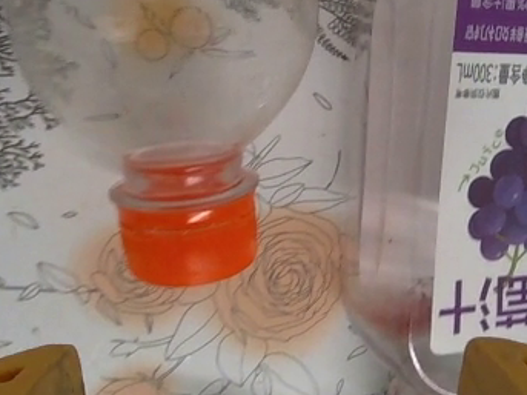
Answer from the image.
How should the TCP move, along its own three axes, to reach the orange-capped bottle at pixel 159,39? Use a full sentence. The fingertips will meet the orange-capped bottle at pixel 159,39 after a gripper-frame move of 2.0 cm to the left, 4.3 cm up and 3.6 cm forward.
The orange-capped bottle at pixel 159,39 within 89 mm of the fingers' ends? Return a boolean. true
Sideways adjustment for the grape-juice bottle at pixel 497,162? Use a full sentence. The side offset from the fingertips to the grape-juice bottle at pixel 497,162 works out to 5.5 cm to the right.
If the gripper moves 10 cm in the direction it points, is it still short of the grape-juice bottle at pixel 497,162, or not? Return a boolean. false
